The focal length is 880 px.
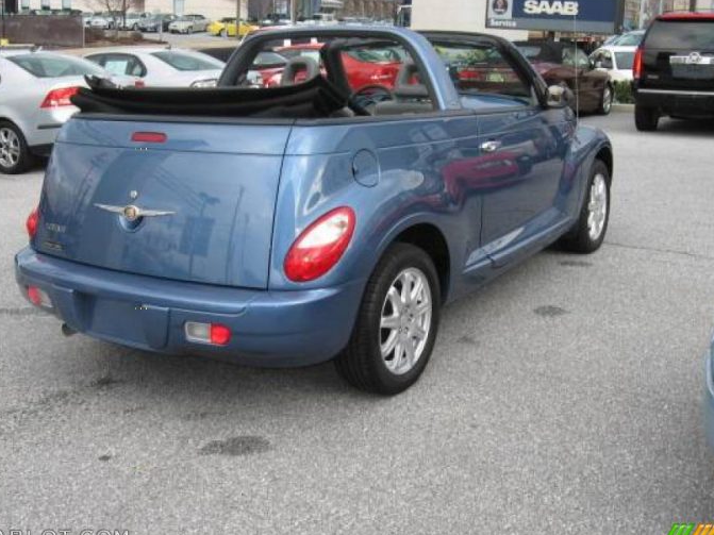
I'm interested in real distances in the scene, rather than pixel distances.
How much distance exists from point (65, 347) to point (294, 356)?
178cm

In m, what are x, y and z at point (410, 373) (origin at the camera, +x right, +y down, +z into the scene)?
(0.24, 0.49, 4.01)

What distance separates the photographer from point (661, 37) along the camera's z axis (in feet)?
45.4

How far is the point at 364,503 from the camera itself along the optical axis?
3099 millimetres

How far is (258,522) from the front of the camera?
2.98 m

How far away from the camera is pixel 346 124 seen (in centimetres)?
355

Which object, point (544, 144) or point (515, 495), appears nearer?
point (515, 495)

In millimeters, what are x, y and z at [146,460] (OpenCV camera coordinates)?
(-821, 750, 3412)

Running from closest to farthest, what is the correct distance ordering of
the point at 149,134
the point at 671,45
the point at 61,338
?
the point at 149,134, the point at 61,338, the point at 671,45

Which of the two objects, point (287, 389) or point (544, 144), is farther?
point (544, 144)

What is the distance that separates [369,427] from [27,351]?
2004 millimetres

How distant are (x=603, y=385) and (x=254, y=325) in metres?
1.76

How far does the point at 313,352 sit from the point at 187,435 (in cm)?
67

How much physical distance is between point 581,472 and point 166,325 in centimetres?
169

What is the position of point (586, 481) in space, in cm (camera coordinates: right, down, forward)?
(85, 79, 324)

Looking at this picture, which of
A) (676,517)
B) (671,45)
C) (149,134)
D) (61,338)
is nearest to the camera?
(676,517)

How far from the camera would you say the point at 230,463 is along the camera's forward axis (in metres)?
3.40

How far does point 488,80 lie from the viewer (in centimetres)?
594

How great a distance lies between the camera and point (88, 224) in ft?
12.2

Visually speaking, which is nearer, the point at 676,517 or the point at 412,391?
the point at 676,517

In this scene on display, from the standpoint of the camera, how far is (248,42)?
5.36 m

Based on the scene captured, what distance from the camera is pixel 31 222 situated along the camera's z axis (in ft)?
13.6

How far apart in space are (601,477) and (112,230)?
2.18 m
